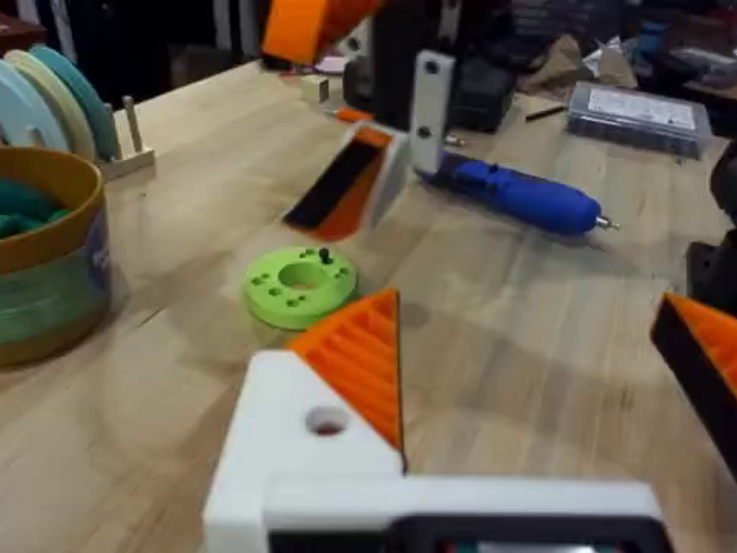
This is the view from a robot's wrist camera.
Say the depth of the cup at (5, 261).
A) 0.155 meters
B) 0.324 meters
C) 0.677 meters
B) 0.324 meters
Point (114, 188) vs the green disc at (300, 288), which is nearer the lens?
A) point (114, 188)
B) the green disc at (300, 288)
B) the green disc at (300, 288)
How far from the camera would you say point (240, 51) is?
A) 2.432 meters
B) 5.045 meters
A) 2.432 meters
